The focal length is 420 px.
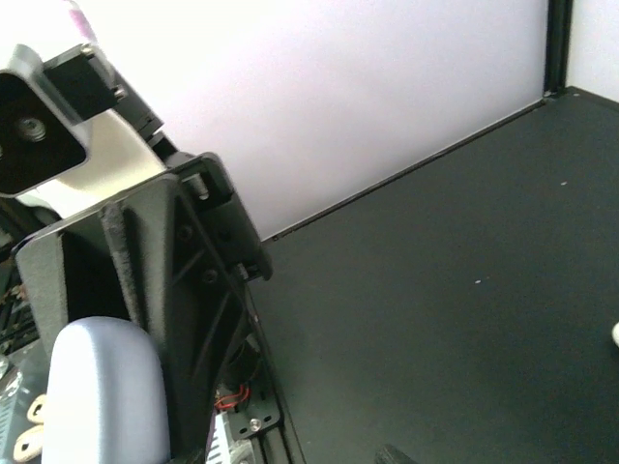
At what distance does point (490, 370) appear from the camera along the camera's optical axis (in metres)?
0.506

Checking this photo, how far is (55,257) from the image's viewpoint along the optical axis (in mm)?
147

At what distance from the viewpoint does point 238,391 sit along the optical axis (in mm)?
560

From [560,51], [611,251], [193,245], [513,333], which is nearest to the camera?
[193,245]

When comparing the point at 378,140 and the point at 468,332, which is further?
the point at 378,140

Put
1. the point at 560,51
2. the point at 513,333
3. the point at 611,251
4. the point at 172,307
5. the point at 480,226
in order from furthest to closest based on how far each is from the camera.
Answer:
the point at 560,51, the point at 480,226, the point at 611,251, the point at 513,333, the point at 172,307

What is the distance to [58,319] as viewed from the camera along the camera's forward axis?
0.443 ft

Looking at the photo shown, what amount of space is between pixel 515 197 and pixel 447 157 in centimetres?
16.5

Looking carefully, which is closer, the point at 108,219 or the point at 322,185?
the point at 108,219

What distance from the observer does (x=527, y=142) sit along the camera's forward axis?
0.765 m

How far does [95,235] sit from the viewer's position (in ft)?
0.523

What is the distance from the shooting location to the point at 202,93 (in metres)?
0.663

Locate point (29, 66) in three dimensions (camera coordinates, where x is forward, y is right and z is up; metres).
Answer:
(0.131, -0.093, 0.055)

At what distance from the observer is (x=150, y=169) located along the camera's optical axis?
18.2 centimetres

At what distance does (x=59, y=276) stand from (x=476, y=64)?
842mm

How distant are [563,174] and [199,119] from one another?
23.19 inches

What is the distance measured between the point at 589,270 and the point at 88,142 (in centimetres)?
60.5

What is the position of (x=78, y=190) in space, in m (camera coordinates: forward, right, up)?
(0.178, -0.102, 0.018)

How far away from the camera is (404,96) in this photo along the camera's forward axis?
0.793 meters

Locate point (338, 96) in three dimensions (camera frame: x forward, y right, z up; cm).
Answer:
(74.6, 4.9, 24.0)

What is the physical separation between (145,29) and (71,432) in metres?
0.621

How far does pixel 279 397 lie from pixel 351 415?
3.98 inches

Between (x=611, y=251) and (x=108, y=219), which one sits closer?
(x=108, y=219)
